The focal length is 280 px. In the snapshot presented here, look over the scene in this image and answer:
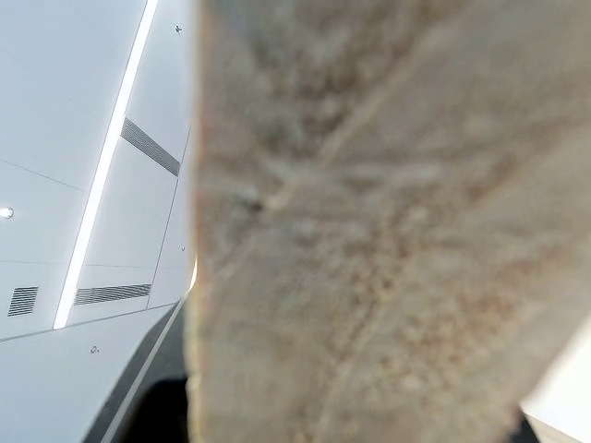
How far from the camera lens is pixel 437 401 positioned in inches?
2.46

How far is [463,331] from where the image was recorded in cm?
6.0

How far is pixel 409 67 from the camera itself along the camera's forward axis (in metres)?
0.050

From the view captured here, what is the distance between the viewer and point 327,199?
53mm

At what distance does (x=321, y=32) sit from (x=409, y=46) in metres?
0.015

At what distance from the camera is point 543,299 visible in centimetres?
6.0

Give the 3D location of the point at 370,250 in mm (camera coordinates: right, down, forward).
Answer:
(12, 3, 54)

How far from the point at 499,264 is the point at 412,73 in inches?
1.60

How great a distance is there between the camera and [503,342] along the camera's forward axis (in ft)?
0.203

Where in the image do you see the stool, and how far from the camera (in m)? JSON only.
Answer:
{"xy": [370, 232], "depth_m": 0.054}

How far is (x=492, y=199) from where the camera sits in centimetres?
5.4

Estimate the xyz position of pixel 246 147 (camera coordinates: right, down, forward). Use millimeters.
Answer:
(-11, -16, 51)

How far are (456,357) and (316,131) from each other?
0.186 ft

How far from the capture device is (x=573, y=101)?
0.047 m
